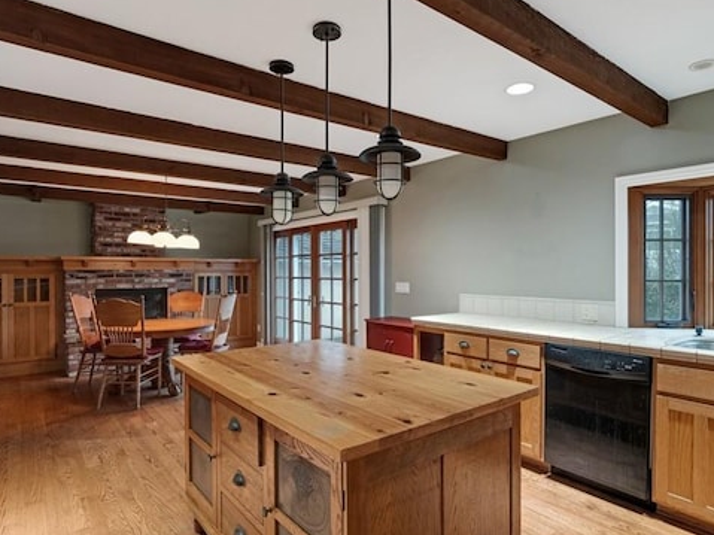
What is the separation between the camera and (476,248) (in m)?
3.99

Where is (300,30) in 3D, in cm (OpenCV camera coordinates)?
(-25, -105, 205)

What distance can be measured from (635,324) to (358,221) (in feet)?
9.63

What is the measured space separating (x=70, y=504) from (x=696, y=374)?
3.32 m

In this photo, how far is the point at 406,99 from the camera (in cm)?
292

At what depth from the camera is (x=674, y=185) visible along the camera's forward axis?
2865 millimetres

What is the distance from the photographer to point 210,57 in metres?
2.33

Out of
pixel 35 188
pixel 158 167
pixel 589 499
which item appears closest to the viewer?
pixel 589 499

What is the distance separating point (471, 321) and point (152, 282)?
16.2 ft

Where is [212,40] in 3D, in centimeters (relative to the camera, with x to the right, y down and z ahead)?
(-67, -105, 217)

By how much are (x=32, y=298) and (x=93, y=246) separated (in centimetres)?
97

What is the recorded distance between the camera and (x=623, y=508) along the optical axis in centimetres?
242

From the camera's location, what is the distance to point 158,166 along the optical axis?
447cm

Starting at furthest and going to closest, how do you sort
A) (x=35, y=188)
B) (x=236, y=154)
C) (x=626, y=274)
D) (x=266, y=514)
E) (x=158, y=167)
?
(x=35, y=188) > (x=158, y=167) > (x=236, y=154) > (x=626, y=274) > (x=266, y=514)

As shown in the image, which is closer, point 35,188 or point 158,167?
point 158,167

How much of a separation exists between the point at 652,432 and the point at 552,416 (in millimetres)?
548

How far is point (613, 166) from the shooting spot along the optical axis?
3.06 metres

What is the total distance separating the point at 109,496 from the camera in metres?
2.67

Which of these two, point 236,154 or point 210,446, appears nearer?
point 210,446

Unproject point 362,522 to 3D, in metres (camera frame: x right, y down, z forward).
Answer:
(0.02, 0.71, 1.28)

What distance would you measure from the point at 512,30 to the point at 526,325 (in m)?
1.97

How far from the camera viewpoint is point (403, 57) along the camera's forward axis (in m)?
2.32

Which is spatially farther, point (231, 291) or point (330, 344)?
point (231, 291)
